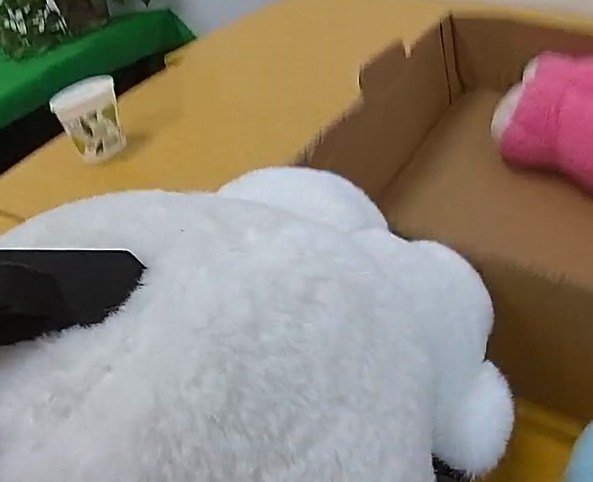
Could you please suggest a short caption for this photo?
Soft toys sorted at a tabletop
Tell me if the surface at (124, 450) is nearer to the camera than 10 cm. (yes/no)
Yes
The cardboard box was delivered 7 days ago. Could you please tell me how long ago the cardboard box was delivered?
7 days ago
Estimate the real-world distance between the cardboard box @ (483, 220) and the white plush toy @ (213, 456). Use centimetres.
Roughly 30.1 cm.
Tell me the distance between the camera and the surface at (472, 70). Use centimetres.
It's 46.4 cm away.
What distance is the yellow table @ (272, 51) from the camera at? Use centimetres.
Its depth is about 70.8 cm.
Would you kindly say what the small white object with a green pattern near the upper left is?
It is a cup, or a small cup-shaped tub.
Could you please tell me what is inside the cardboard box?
A pink fuzzy object
